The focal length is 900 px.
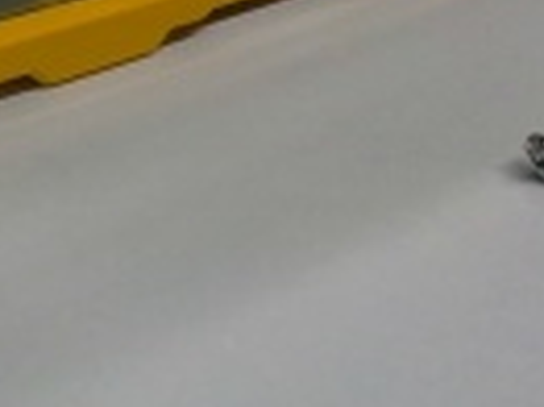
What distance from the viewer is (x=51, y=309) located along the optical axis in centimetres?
24.3

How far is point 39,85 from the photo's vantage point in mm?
329

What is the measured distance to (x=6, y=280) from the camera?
248 millimetres

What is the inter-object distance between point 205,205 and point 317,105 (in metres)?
0.08

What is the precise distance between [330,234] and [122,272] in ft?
0.22

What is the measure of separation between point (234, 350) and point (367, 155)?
10.5 cm

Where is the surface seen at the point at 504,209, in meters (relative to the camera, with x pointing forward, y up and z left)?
(0.307, -0.002, -0.074)

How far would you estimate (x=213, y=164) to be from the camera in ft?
1.00

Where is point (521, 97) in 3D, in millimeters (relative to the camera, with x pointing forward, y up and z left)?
(367, 41, -95)

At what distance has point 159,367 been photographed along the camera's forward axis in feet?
0.76

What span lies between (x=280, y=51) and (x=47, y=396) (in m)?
0.20

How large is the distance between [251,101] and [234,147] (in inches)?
1.19

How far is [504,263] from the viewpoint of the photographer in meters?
0.29

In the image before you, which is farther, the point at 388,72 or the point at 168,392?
the point at 388,72

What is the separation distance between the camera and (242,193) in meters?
0.30

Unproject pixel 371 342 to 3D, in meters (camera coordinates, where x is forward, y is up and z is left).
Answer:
(0.252, -0.038, -0.026)

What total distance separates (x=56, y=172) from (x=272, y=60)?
114 millimetres

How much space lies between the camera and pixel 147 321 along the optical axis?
24.5cm

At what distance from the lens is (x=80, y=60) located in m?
0.33
